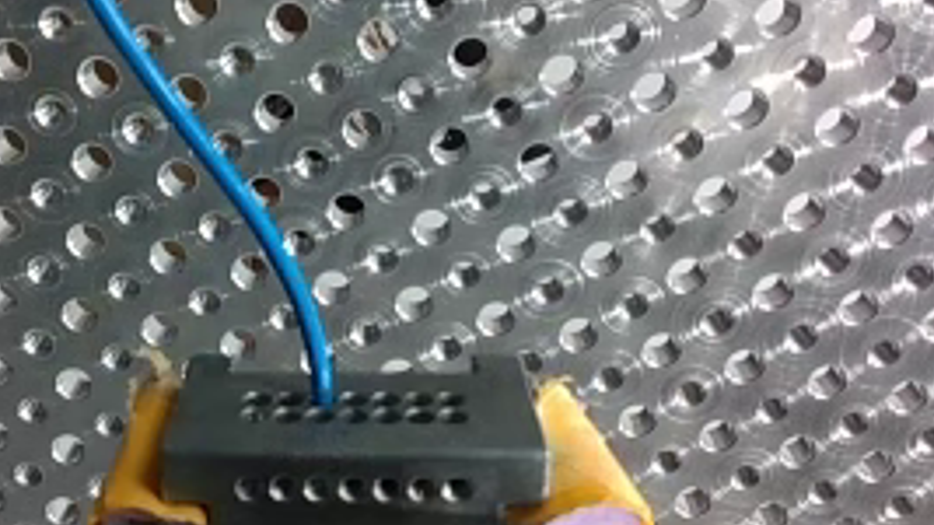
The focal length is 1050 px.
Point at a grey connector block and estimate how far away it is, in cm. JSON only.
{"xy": [421, 456], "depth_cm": 10.8}
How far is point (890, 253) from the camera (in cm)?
23.9
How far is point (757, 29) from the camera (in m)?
0.221
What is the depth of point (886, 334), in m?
0.247
